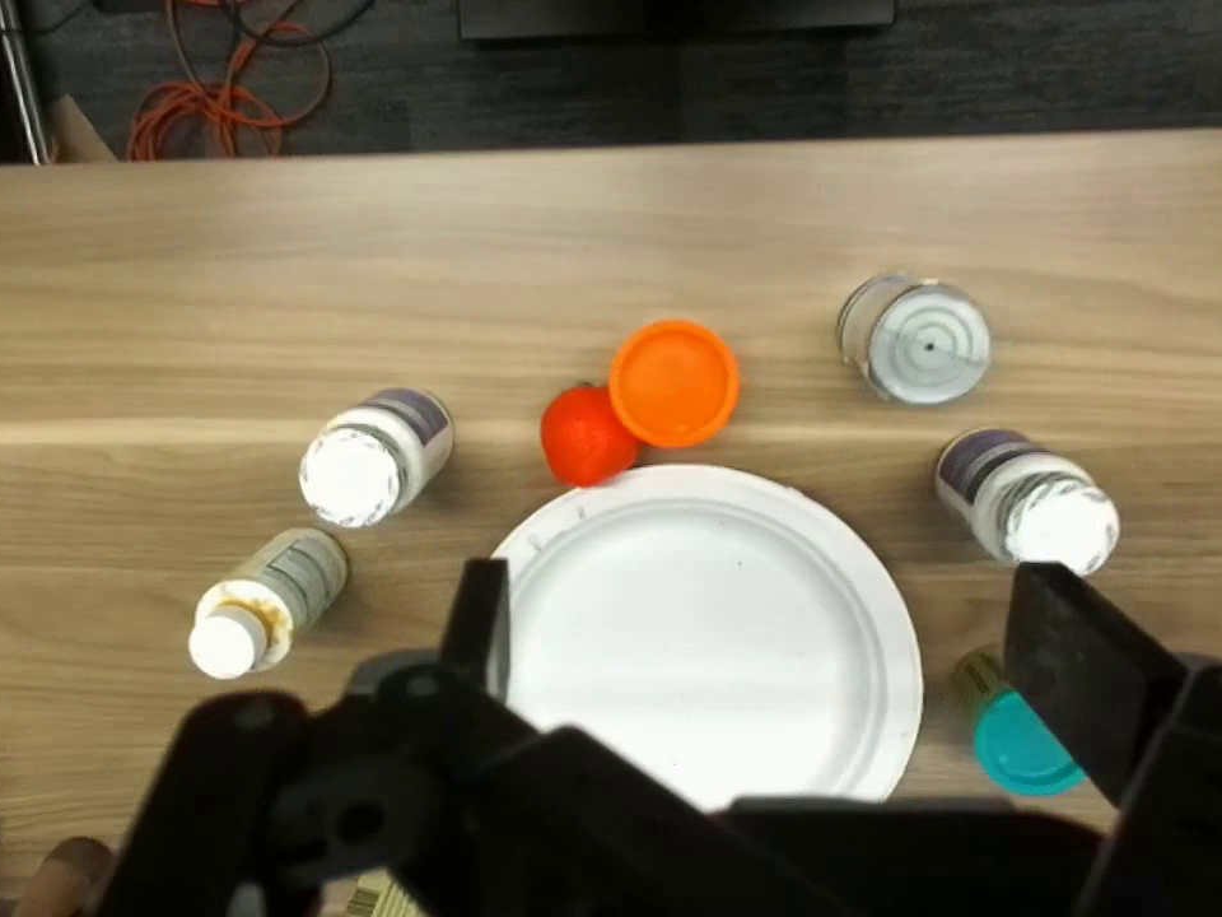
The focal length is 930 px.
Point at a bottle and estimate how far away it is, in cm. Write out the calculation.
Position in the image: (273, 596)
Opposite edges: (237, 566), (293, 637)
Size in the image = √((293 − 237)² + (637 − 566)²) = 90 px
Actual size ≈ 3.8 cm
Distance from the camera = focal length × actual size / size in the image = 930 × 3.8 / 90 = 39.3 cm
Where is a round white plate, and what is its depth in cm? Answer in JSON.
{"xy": [714, 634], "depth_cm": 44.6}
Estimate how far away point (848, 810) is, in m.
0.10
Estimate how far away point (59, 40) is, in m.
1.47
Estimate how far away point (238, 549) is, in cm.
45.9
